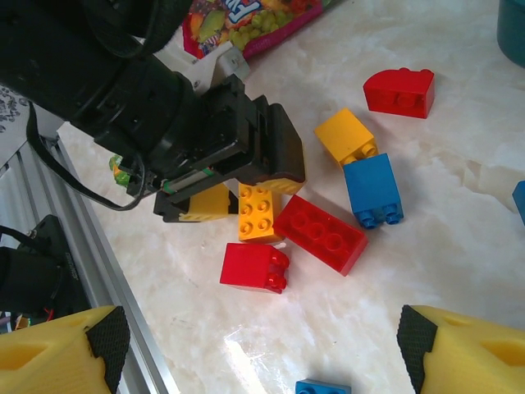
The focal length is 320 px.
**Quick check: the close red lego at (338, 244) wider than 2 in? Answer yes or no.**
no

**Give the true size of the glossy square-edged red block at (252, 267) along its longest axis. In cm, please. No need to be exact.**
Estimated 5 cm.

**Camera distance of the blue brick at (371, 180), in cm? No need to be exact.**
The camera is 22 cm from the blue brick at (371, 180).

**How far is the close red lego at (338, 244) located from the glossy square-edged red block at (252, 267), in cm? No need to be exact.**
Close to 6 cm.

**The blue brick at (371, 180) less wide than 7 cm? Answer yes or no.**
yes

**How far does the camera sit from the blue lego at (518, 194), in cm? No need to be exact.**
Approximately 20 cm.

